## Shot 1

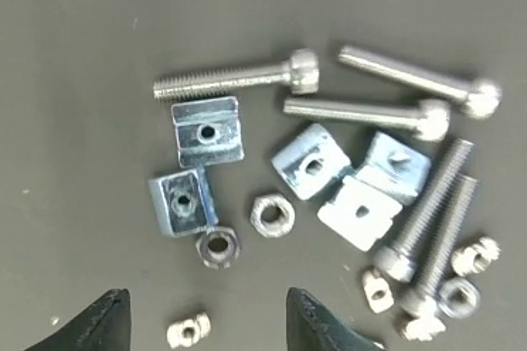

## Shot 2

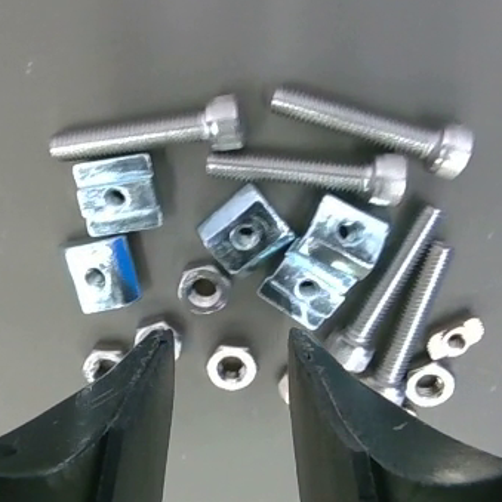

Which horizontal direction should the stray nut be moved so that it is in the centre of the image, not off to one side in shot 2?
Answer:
left
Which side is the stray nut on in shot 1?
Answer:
left
